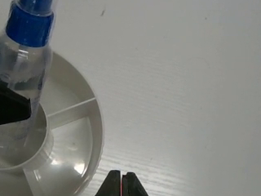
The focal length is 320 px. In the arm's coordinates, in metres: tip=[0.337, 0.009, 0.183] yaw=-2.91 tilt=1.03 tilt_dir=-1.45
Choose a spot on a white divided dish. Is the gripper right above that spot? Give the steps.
White divided dish: at (69, 150)
Going straight down, the gripper lands at: (90, 183)
Gap right in the picture ≈ -0.022 m
Gap up in the picture ≈ 0.033 m
Picture right, in the arm's axes = (cos(yaw), sin(yaw)) = (cos(-2.91), sin(-2.91)) = (-0.973, -0.230)
Picture up, in the arm's axes = (-sin(yaw), cos(yaw)) = (0.230, -0.973)
Move = gap right · picture right + gap up · picture up = -0.022 · (-0.973, -0.230) + 0.033 · (0.230, -0.973) = (0.029, -0.027) m
Goal = tip + move = (0.337, 0.009) + (0.029, -0.027) = (0.366, -0.018) m
Distance to move = √(0.029² + (-0.027)²) = 0.040 m
Lined up (within 0.02 m)? 0.040 ≥ 0.02, so no
